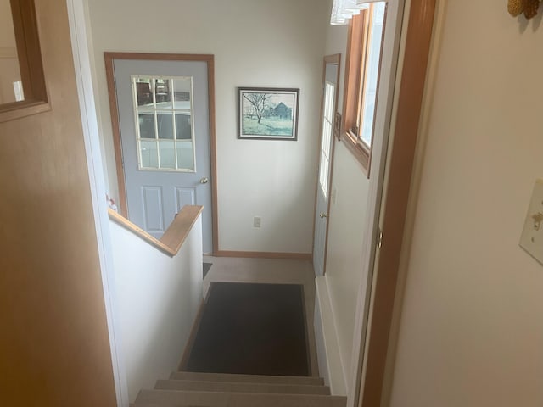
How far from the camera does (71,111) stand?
1037mm

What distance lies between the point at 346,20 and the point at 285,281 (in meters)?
2.41

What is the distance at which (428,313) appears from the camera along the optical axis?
1.02 meters

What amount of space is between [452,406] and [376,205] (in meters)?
0.56

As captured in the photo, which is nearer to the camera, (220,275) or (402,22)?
(402,22)

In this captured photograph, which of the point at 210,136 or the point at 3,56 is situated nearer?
the point at 3,56

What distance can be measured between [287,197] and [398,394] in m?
2.75

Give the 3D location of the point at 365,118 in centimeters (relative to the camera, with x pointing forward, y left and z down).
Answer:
(206, -48, -44)

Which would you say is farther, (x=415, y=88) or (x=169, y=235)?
(x=169, y=235)

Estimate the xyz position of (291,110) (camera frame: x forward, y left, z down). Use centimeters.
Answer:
(364, -18, -85)

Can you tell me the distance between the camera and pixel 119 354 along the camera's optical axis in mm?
1453

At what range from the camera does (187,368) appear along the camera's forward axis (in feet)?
8.84

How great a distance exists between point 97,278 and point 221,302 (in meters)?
2.31

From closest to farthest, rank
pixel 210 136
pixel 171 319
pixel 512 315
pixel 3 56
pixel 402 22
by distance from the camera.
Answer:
pixel 512 315 → pixel 3 56 → pixel 402 22 → pixel 171 319 → pixel 210 136

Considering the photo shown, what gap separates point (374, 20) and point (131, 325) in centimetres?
179

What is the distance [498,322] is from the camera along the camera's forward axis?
2.30 feet

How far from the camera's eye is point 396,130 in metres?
1.09

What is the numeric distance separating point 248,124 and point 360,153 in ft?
6.71

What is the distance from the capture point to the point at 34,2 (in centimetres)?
89

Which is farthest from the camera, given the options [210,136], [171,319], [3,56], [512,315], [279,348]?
[210,136]

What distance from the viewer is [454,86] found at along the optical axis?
2.96ft

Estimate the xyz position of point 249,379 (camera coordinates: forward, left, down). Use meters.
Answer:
(2.40, 0.13, 1.06)

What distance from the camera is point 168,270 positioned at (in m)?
2.25
